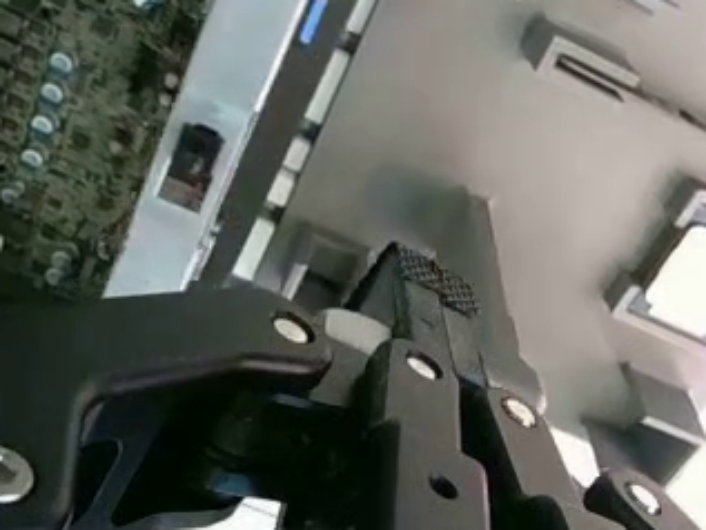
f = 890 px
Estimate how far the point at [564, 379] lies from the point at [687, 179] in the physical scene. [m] ~0.106 m
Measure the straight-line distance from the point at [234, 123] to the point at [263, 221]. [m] ~0.191 m
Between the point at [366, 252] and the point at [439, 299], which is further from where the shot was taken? the point at [366, 252]
